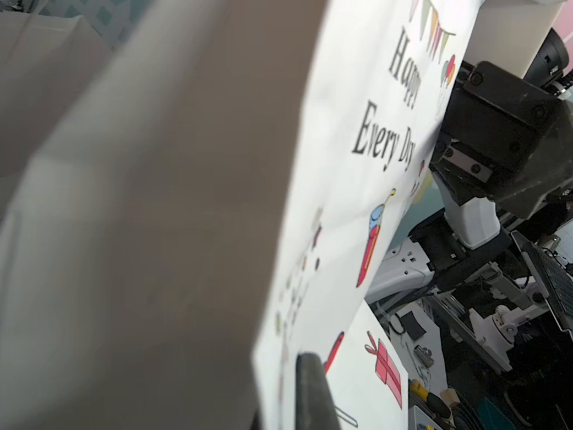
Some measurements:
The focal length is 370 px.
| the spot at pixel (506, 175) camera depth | 235 mm |
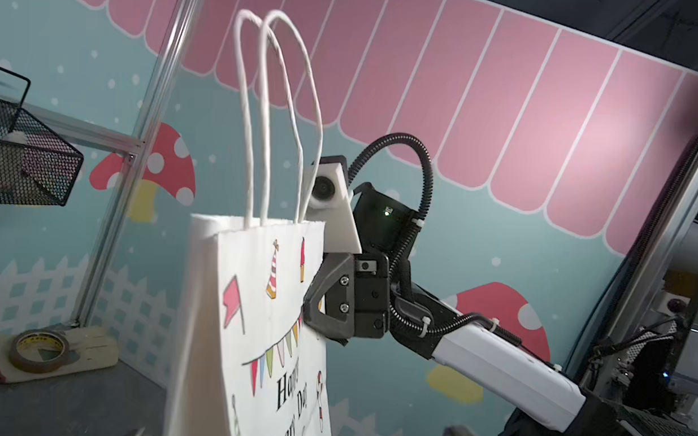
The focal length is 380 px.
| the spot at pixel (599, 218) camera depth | 733 mm |
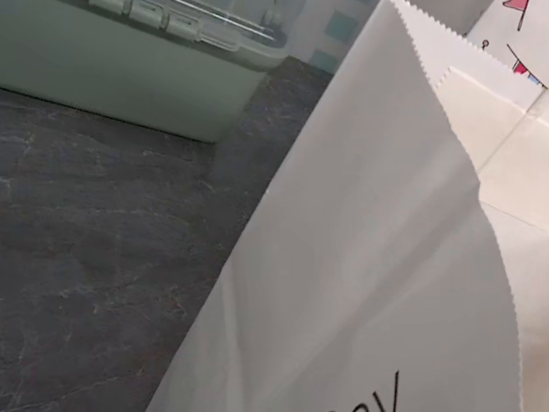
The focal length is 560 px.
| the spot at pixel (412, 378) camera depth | 126 mm |
